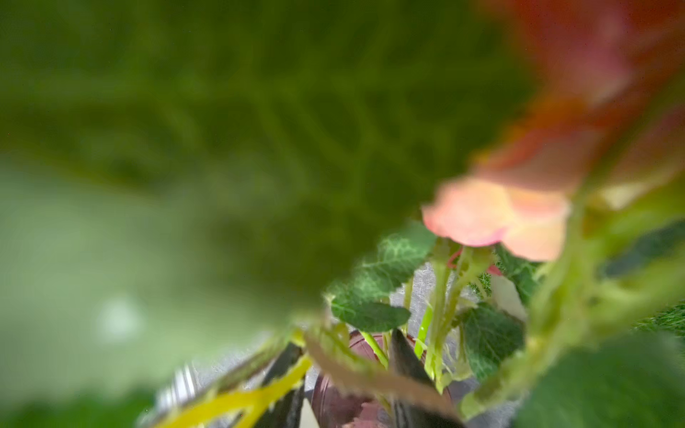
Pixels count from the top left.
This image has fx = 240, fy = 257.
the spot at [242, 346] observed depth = 5.2 cm
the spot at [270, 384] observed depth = 6.7 cm
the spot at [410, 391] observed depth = 6.7 cm
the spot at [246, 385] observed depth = 5.8 cm
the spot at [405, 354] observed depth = 7.9 cm
